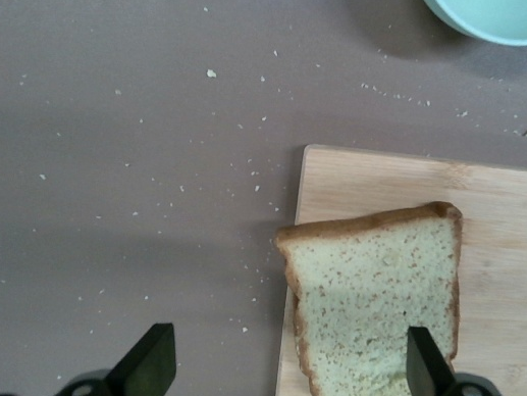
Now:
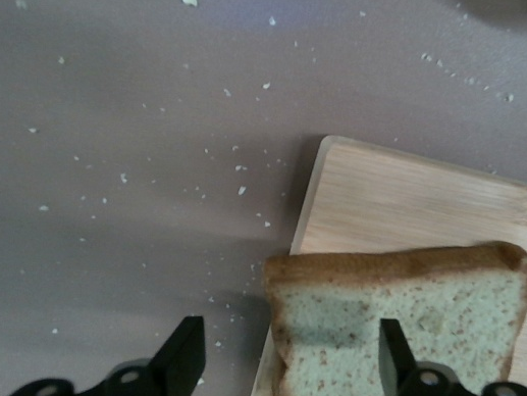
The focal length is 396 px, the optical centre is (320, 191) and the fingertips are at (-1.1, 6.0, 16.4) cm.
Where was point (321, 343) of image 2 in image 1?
[318, 281]
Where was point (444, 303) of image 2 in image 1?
[398, 245]
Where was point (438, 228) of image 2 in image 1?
[390, 196]
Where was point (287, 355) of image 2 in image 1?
[298, 291]
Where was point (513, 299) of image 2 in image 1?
[447, 238]
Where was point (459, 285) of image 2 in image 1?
[406, 231]
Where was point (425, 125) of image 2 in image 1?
[372, 129]
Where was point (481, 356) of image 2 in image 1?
[434, 283]
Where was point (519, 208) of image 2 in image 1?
[445, 177]
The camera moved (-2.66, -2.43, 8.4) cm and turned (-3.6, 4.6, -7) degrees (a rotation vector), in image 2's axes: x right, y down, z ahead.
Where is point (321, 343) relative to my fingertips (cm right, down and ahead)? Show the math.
Match in image 1: (318, 281)
Lens distortion: small
Without the rotation = (318, 281) rotated by (3.6, -4.6, 7) degrees = (277, 253)
Shift in y = 253 − 343 = -90 px
Pixels from centre = 253 − 191 = 62 px
Depth = (focal length × move down − pixels from centre × move ahead) ÷ shift = (396 × (-2.43) − 62 × 8.4) ÷ (-90) = (-962.28 − 520.8) ÷ (-90) = -1483.08 ÷ (-90) = 16.5 cm
Right of the camera = (x − centre x) × depth ÷ focal length = (321 − 320) × 16.5 ÷ 396 = 0.0 cm
Down from the camera = (y − centre y) × depth ÷ focal length = (343 − 191) × 16.5 ÷ 396 = 6.3 cm
Offset = (right, down, depth) − fingertips = (0.0, 6.3, 16.5) − (-1.1, 6.0, 16.4) = (1.1, 0.3, 0.1) cm
Is that point where the fingertips would close? yes
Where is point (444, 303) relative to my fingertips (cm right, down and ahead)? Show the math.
Match in image 1: (398, 245)
Lens distortion: small
Without the rotation = (398, 245) rotated by (3.6, -4.6, 7) degrees = (360, 226)
Shift in x = 360 − 444 = -84 px
Pixels from centre = 360 − 320 = 40 px
Depth = (focal length × move right − pixels from centre × move ahead) ÷ shift = (396 × (-2.66) − 40 × 8.4) ÷ (-84) = (-1053.36 − 336) ÷ (-84) = -1389.36 ÷ (-84) = 16.5 cm
Right of the camera = (x − centre x) × depth ÷ focal length = (444 − 320) × 16.5 ÷ 396 = 5.2 cm
Down from the camera = (y − centre y) × depth ÷ focal length = (303 − 191) × 16.5 ÷ 396 = 4.7 cm
Offset = (right, down, depth) − fingertips = (5.2, 4.7, 16.5) − (-1.1, 6.0, 16.4) = (6.3, -1.3, 0.1) cm
Is that point where the fingertips would close? no
